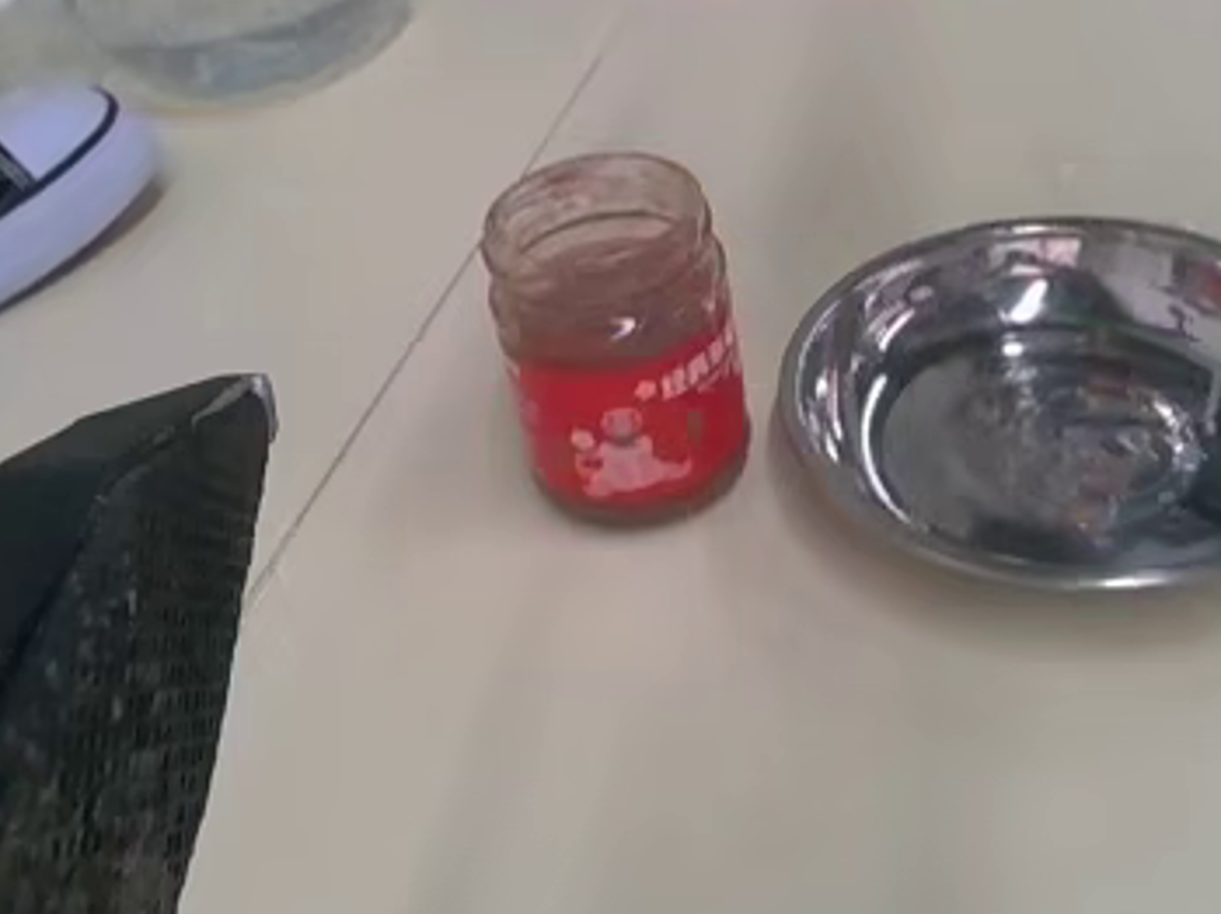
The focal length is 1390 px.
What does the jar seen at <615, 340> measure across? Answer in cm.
5.4 centimetres or so.
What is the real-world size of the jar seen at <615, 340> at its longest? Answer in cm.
I'd put the jar seen at <615, 340> at 9.2 centimetres.
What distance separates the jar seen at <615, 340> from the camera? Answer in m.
The jar seen at <615, 340> sits about 0.314 metres away.
